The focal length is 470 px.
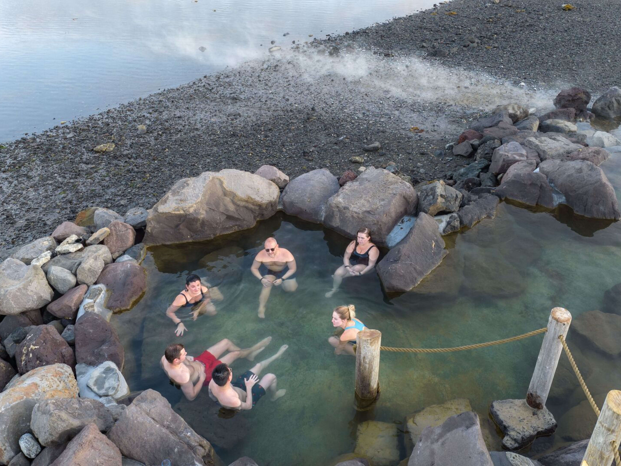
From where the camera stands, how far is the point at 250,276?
8.55 metres

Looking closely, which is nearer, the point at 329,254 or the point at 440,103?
the point at 329,254

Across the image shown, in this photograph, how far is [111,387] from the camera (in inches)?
245

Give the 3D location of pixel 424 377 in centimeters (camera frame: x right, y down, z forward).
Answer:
(157, 198, 647)

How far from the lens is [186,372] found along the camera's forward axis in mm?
6480

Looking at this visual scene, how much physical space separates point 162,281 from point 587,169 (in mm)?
8568

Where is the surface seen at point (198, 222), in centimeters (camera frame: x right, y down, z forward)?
(-212, -20, 915)

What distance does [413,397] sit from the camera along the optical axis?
6.17 meters

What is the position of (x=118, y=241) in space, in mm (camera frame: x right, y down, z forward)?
(-3491, 151, 8822)

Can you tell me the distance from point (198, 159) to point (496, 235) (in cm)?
728

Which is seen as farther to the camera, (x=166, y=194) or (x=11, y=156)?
(x=11, y=156)

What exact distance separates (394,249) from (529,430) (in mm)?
3628

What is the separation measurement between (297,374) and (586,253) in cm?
574

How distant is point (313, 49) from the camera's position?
20643 mm

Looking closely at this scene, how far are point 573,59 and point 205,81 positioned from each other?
13785 mm

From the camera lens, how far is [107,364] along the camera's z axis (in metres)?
6.43

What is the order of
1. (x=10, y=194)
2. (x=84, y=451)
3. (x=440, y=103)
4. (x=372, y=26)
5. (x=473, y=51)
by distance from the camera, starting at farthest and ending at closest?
(x=372, y=26) → (x=473, y=51) → (x=440, y=103) → (x=10, y=194) → (x=84, y=451)

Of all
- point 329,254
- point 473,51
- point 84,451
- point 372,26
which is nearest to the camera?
point 84,451

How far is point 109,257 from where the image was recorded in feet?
27.9

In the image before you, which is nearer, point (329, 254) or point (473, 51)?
point (329, 254)

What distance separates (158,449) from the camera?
4.96 m

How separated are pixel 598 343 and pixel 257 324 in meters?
5.06

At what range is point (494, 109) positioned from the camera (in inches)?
537
